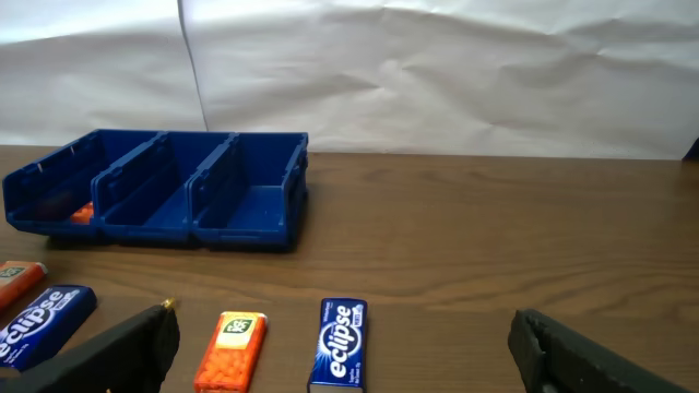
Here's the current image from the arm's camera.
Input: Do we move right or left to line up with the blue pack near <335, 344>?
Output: left
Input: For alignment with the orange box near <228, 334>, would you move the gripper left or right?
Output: left
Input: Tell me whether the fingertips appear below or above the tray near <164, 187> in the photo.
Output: below
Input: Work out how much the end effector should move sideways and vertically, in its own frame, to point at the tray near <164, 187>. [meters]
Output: left: 0.248 meters and down: 0.134 meters
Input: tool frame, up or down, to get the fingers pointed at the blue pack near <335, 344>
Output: down
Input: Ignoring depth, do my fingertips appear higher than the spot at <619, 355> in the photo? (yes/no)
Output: yes
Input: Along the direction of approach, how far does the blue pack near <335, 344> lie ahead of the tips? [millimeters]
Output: approximately 100 millimeters
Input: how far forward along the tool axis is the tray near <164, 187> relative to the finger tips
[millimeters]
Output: approximately 344 millimeters
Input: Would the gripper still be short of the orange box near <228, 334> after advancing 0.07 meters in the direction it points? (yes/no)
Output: yes
